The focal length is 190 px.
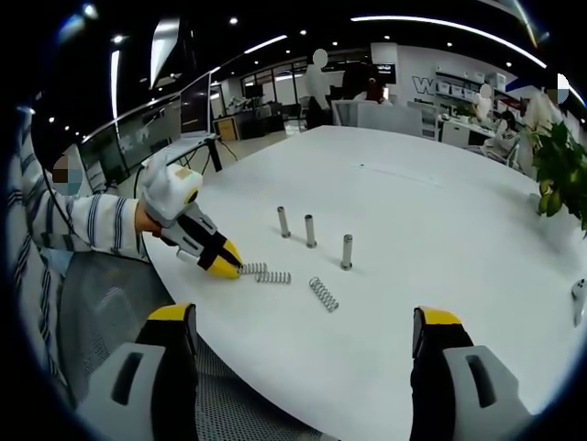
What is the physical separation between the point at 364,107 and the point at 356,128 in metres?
0.220

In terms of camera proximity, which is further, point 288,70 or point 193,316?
point 288,70

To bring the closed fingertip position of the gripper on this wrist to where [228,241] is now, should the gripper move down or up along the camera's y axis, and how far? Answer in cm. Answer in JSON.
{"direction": "up", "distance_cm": 3.5}

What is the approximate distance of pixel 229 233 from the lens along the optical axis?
375mm

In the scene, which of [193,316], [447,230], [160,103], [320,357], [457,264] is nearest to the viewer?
[193,316]

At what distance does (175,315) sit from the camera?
3.04 inches

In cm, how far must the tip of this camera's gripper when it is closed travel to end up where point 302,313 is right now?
11.6

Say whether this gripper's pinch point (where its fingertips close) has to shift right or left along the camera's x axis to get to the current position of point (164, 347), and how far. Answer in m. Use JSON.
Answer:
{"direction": "left", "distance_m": 0.065}

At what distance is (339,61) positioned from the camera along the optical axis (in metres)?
4.173

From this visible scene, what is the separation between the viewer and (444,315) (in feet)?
0.243

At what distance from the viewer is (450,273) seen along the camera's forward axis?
232 millimetres

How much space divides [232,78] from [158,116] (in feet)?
8.823

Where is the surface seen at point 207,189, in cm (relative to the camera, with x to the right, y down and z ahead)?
(-30.3, -11.2, 57.2)

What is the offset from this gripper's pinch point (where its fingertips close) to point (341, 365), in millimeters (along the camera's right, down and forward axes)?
(40, 92, 44)

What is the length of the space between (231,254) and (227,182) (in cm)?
38.2

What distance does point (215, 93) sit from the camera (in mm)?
4751

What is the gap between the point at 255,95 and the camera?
4237 mm

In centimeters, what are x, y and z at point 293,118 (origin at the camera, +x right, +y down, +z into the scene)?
(-20.4, -291.6, 483.7)

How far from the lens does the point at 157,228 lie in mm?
212

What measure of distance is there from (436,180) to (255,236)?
51.6 centimetres

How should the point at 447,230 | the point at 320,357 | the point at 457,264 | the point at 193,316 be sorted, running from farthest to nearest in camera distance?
the point at 447,230, the point at 457,264, the point at 320,357, the point at 193,316

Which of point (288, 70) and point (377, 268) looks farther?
point (288, 70)

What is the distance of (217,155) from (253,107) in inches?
181.44

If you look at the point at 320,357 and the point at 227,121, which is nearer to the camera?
the point at 320,357

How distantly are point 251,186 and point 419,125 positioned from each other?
1.167m

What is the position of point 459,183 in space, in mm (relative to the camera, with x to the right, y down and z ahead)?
(489, -126, 442)

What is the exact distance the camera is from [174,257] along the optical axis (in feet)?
1.100
